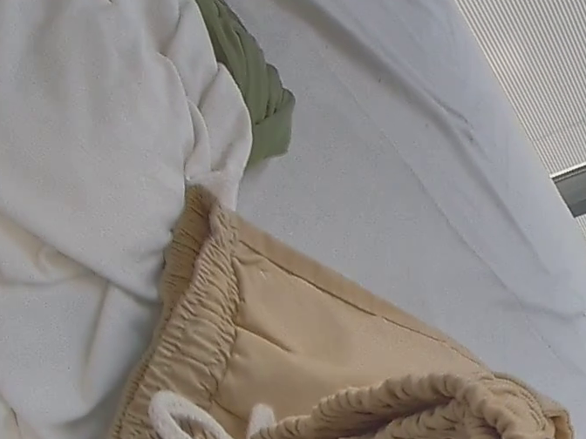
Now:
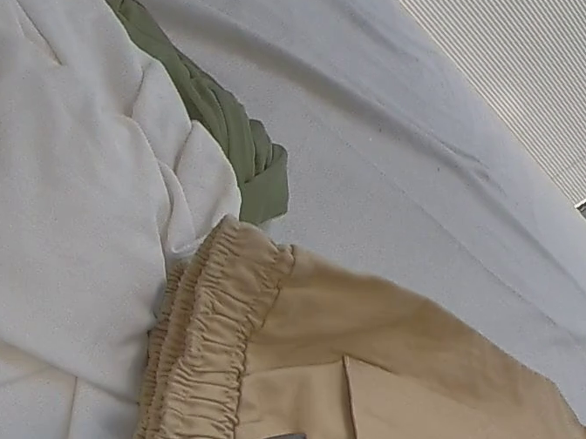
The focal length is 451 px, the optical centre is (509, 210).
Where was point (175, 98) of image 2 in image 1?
[205, 40]
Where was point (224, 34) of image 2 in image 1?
out of view
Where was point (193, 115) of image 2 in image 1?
[219, 57]
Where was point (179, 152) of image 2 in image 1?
[205, 92]
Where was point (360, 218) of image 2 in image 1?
[349, 161]
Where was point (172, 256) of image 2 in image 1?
[190, 186]
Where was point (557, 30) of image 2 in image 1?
[575, 1]
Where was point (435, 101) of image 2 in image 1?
[440, 52]
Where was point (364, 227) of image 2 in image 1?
[351, 171]
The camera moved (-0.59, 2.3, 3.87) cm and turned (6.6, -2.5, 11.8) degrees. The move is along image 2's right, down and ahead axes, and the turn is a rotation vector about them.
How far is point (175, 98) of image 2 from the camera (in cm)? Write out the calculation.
Same point in image 1: (205, 40)
Lens distortion: too large to triangulate
Depth by eye ~ 19.7 cm
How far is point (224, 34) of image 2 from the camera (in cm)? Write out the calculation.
Same point in image 1: out of view, so can't triangulate
Depth by eye ~ 30.9 cm
